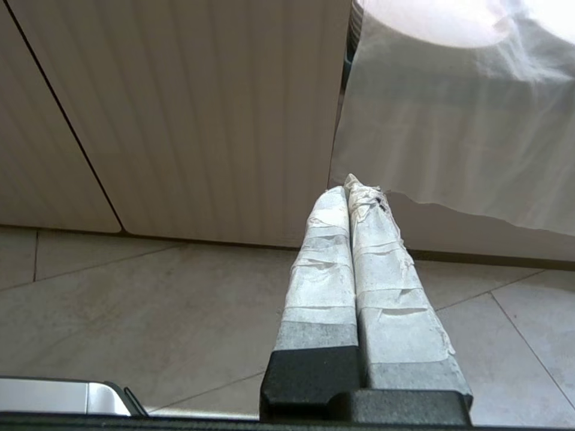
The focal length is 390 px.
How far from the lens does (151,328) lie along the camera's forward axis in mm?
764

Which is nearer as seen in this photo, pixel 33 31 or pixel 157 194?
pixel 33 31

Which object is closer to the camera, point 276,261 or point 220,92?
point 220,92

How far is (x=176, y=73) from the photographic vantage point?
0.54m

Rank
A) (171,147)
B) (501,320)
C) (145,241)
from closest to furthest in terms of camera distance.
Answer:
1. (171,147)
2. (501,320)
3. (145,241)

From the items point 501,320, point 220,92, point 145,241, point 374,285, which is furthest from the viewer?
point 145,241

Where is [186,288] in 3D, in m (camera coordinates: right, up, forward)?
(-0.208, -0.152, 0.818)

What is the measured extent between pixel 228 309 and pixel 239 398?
0.566 ft

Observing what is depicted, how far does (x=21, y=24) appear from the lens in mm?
504

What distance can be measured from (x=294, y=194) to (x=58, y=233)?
57.1 cm

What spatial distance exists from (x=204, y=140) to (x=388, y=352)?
589mm

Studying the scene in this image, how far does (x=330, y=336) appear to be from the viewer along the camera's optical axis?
81 mm

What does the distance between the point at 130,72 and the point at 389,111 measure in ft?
1.21

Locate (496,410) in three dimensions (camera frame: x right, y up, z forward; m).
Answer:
(0.378, -0.354, 0.659)

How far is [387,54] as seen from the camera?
0.51 m

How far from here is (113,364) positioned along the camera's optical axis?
0.72m

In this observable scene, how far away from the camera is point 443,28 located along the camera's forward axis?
517 mm

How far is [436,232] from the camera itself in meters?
0.77

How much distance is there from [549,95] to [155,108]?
22.41 inches

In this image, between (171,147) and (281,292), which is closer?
(171,147)

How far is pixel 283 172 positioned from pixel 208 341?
35.5 centimetres

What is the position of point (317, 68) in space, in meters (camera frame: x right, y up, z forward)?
(0.041, 0.195, 0.509)

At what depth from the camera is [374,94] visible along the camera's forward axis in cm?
54.4
